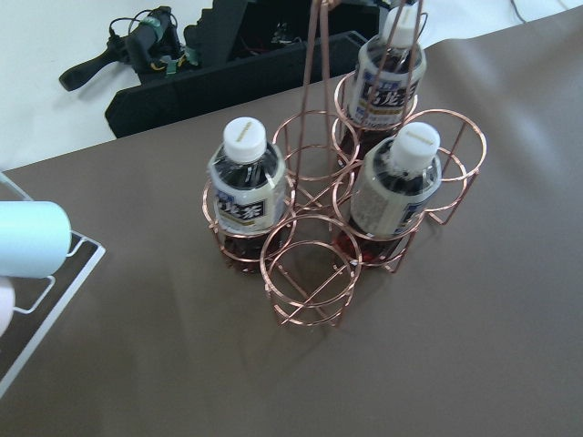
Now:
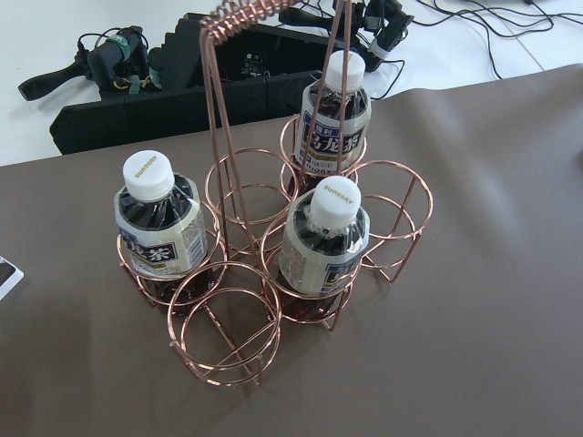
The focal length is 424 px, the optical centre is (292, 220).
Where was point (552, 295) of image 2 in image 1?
out of view
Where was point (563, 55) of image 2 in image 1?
out of view
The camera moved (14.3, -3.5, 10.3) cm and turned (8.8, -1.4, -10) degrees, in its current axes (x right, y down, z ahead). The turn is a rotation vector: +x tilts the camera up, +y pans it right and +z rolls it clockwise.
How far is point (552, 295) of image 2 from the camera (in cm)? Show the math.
Same point in image 1: out of view, so can't triangulate
Depth ≈ 42.9 cm
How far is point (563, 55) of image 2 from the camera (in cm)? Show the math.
Same point in image 1: out of view, so can't triangulate
Depth ≈ 83.2 cm
